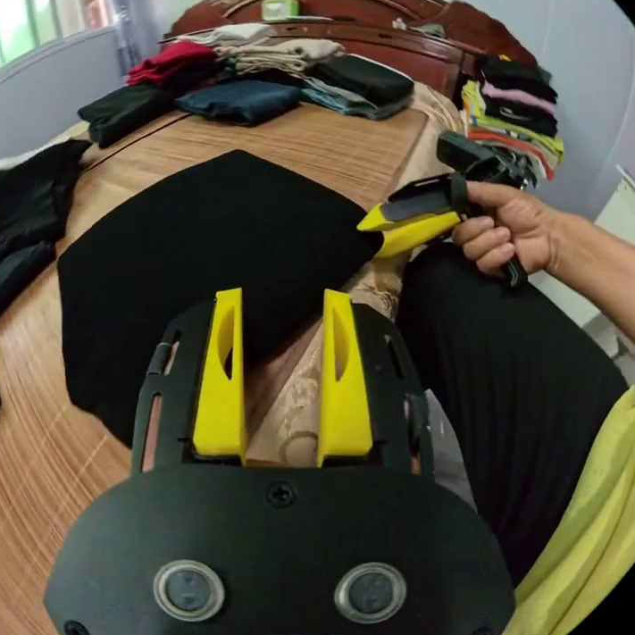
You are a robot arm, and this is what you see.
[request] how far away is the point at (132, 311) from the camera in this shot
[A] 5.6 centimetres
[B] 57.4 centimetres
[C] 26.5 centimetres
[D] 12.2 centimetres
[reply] [C]
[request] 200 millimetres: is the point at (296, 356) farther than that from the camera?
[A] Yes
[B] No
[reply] [A]
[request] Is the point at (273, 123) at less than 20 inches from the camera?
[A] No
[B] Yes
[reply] [A]
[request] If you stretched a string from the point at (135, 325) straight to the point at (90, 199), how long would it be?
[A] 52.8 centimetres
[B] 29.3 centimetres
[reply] [A]
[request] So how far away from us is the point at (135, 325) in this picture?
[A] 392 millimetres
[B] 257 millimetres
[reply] [B]
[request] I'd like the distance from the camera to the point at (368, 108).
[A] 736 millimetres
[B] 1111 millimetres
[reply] [A]
